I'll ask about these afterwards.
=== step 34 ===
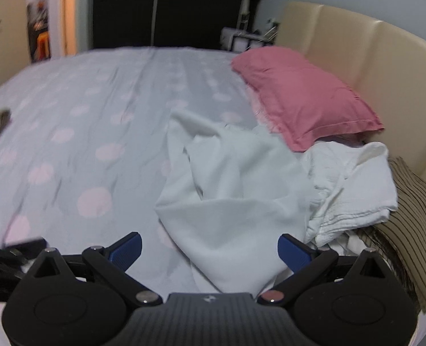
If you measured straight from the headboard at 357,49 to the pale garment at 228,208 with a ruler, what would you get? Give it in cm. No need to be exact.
90 cm
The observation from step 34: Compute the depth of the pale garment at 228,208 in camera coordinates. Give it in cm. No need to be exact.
28 cm
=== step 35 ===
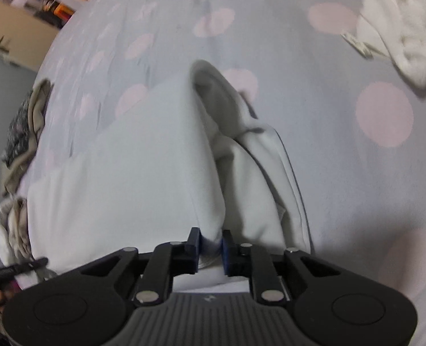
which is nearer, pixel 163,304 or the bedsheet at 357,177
pixel 163,304
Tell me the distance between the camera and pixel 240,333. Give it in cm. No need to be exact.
4 cm
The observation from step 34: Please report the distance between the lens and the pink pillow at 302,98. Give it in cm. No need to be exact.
60 cm
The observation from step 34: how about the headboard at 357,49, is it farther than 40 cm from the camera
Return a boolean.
true
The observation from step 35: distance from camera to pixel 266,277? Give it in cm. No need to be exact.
7 cm
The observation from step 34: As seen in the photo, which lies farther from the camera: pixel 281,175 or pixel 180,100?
pixel 180,100
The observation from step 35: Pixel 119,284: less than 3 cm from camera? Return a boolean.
false
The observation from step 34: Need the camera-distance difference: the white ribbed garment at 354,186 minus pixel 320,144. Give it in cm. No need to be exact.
-11 cm
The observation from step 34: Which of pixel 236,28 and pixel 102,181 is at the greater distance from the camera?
pixel 236,28
